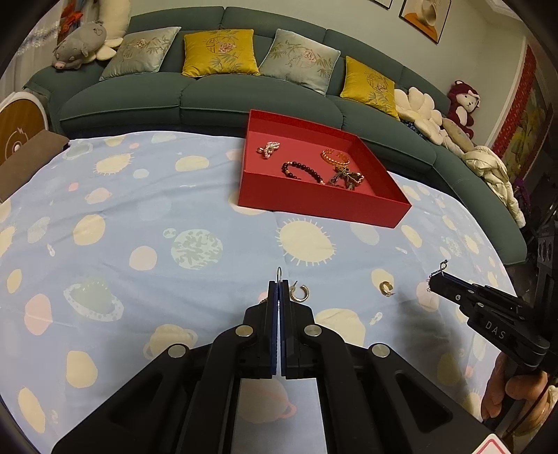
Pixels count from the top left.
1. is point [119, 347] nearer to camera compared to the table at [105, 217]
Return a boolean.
true
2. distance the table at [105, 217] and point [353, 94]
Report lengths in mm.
Taking depth into account, the table at [105, 217] and point [353, 94] are 1344 mm apart.
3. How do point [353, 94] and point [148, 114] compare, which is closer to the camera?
Comparing point [353, 94] and point [148, 114], the smaller distance from the camera belongs to point [148, 114].
